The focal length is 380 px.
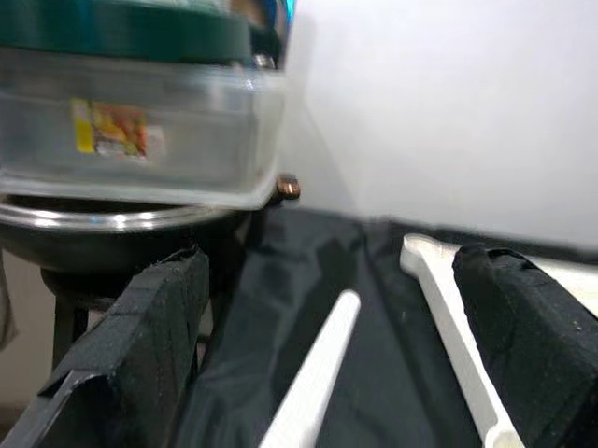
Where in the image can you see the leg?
(312, 372)

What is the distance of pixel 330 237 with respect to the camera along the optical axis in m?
0.60

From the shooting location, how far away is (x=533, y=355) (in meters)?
0.07

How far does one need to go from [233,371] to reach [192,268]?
0.24 metres

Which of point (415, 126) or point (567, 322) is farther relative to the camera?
point (415, 126)

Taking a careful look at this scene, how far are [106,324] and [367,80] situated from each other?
0.62m

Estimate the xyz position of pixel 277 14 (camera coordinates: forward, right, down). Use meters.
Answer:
(0.563, -0.032, -0.305)

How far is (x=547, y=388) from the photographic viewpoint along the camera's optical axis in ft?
0.22

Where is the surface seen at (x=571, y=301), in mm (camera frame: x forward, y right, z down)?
(72, 52, 16)

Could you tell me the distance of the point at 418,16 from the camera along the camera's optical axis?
0.58 m

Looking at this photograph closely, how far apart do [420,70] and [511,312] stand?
60.9cm

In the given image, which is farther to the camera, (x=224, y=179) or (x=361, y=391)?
(x=224, y=179)

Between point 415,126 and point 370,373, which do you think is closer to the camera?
point 370,373

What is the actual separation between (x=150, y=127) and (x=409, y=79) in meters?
0.43

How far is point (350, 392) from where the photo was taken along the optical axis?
0.30 metres

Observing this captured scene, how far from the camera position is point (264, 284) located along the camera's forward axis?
0.44 m

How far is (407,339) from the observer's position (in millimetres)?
377

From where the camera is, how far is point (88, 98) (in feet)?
1.17
